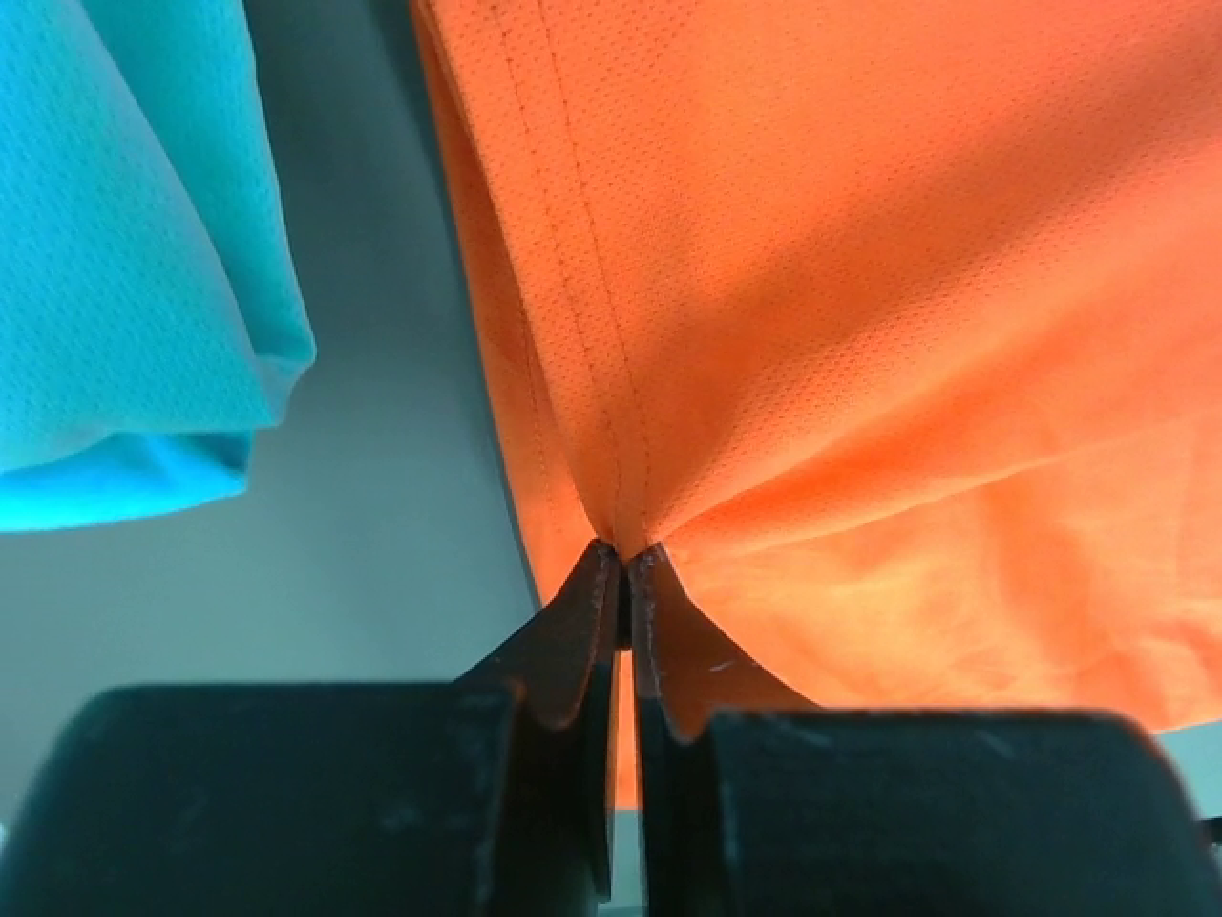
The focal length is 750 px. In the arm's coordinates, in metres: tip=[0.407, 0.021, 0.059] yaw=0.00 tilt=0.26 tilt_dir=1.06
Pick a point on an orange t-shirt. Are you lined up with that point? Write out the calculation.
Orange t-shirt: pixel (846, 281)
Going straight down, the gripper lands at: (606, 445)
Error right in the image ~ 0.047 m
Error up in the image ~ 0.044 m
Image right, in the arm's axes = (cos(yaw), sin(yaw)) = (cos(0.00), sin(0.00)) = (1.000, 0.000)
Image up, in the arm's axes = (-sin(yaw), cos(yaw)) = (0.000, 1.000)
Move = error right * image right + error up * image up = 0.047 * (1.000, 0.000) + 0.044 * (0.000, 1.000) = (0.047, 0.044) m
Goal = tip + move = (0.407, 0.021) + (0.047, 0.044) = (0.454, 0.065) m
Distance to move = sqrt(0.047**2 + 0.044**2) = 0.064 m
Lined up (within 0.02 m)? 0.064 >= 0.02, so no
